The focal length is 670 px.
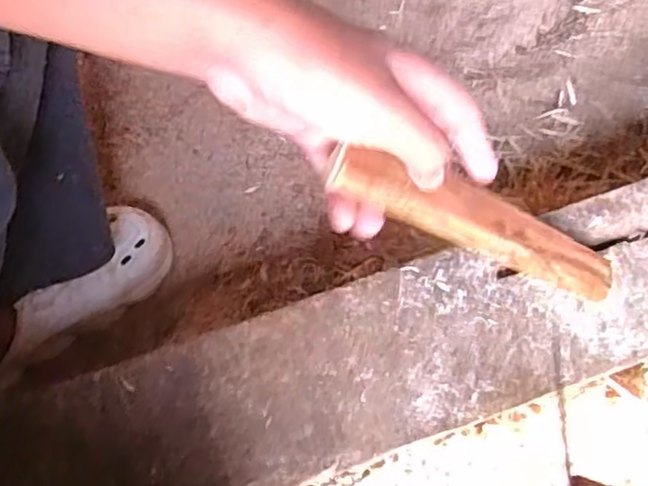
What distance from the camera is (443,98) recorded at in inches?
12.75

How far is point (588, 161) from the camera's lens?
0.652 m

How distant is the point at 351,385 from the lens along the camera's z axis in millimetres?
450

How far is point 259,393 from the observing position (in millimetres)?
446

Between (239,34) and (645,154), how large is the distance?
0.510 meters

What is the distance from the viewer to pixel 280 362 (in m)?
0.451

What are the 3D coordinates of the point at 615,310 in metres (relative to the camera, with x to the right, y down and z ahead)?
(0.203, 0.047, 0.468)

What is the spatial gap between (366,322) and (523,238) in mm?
123

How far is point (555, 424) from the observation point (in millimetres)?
498

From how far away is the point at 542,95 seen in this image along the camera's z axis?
0.687m

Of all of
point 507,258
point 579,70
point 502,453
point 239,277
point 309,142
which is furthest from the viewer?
point 579,70

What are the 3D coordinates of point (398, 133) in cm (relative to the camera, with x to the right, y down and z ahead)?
(3.2, -4.8, 29.2)

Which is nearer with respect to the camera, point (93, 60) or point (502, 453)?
point (502, 453)

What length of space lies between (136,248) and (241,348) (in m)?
0.213

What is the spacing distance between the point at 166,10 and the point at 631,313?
1.212ft

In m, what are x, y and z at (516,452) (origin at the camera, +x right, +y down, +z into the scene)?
(0.146, 0.159, 0.509)

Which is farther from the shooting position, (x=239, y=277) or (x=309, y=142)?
(x=239, y=277)

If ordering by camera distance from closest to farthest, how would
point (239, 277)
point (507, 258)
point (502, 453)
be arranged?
point (507, 258) < point (502, 453) < point (239, 277)

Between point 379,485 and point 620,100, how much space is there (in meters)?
0.450

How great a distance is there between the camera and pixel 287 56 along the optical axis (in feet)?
0.909

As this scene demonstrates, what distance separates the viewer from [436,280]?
468mm

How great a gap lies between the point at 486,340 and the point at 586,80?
367mm

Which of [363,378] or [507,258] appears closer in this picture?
[507,258]
